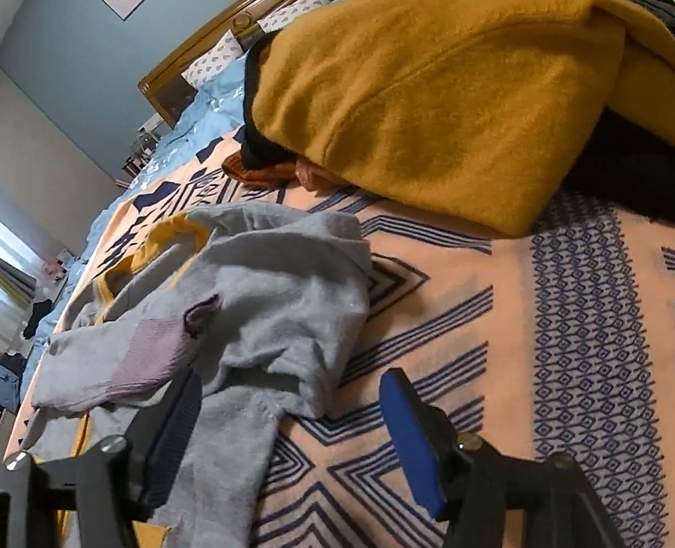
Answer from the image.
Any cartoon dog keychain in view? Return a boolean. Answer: false
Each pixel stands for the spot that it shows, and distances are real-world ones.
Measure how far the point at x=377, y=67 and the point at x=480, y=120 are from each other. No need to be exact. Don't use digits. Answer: seven centimetres
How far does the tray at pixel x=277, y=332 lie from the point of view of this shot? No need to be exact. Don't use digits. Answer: not in frame
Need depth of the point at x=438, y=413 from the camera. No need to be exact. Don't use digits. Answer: nine centimetres
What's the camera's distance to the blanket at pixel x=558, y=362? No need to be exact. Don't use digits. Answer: twelve centimetres
